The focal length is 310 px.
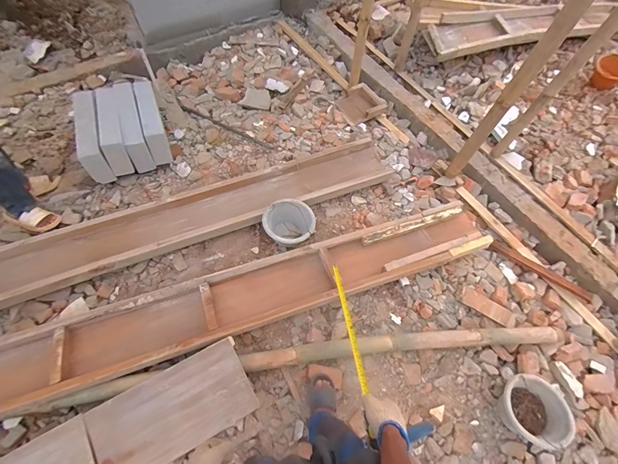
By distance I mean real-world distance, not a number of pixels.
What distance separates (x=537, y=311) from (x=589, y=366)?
0.321 meters

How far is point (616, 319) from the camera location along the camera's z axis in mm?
1582

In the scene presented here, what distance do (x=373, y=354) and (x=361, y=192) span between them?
91.3cm

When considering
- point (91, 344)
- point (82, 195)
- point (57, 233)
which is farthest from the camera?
point (82, 195)

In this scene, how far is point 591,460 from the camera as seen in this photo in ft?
4.239

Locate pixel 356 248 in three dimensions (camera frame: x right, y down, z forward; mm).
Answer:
(245, 82, 1588)

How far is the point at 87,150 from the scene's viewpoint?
1446 millimetres

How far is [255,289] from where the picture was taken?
1437 millimetres

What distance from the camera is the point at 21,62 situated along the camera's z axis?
1994 millimetres

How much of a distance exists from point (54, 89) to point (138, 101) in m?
0.656

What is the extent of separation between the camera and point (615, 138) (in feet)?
6.656

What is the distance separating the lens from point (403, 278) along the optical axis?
62.91 inches

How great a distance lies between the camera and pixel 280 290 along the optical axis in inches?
56.15

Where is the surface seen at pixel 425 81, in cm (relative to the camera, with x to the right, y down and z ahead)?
(88.7, -115.1, 235.8)

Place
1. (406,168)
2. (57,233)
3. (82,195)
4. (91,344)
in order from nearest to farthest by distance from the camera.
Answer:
(91,344)
(57,233)
(82,195)
(406,168)

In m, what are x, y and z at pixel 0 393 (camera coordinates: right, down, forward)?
(-1.142, 0.597, 1.143)

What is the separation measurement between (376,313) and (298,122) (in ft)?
4.493

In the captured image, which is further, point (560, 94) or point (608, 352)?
point (560, 94)

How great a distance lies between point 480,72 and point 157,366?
9.023 feet

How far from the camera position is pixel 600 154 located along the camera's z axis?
1.986 m

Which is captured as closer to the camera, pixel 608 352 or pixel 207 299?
pixel 207 299

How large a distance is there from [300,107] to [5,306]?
1928 millimetres

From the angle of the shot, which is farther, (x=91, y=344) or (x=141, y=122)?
(x=141, y=122)
